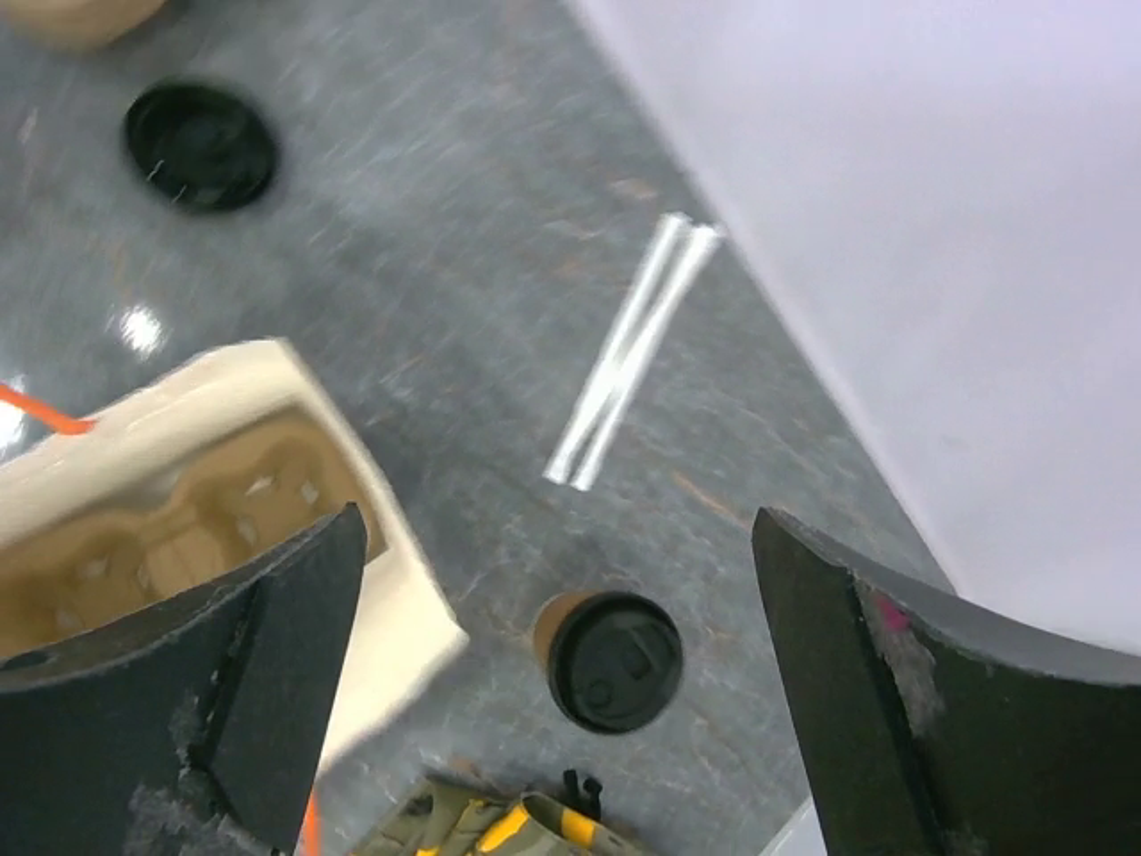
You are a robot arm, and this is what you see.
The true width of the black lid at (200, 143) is 0.090 m.
